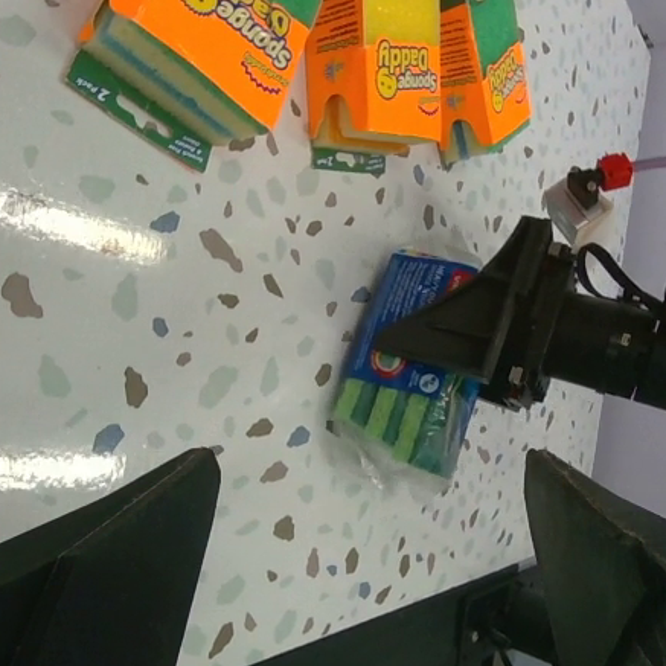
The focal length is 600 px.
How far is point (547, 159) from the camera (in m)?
0.609
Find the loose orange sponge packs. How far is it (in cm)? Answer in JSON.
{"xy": [384, 64], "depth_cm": 31.9}
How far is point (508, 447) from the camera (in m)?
0.606
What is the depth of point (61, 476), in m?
0.251
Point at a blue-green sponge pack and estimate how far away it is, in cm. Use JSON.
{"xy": [407, 377], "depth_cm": 36.8}
